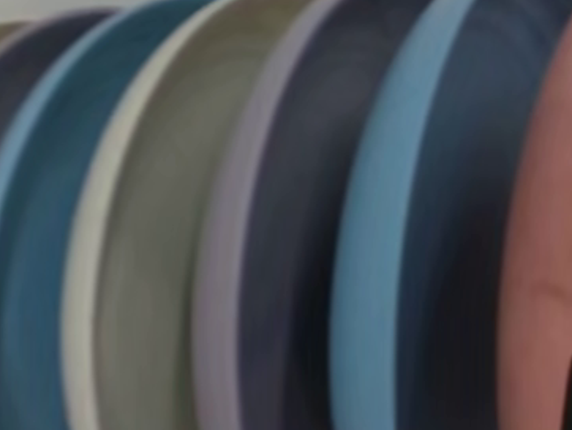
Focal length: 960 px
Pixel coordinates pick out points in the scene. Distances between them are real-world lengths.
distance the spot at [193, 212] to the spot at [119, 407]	5.5 cm.
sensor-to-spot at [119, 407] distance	24.1 cm.
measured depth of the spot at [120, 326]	24.2 cm.
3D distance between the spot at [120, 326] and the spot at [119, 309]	0.4 cm.
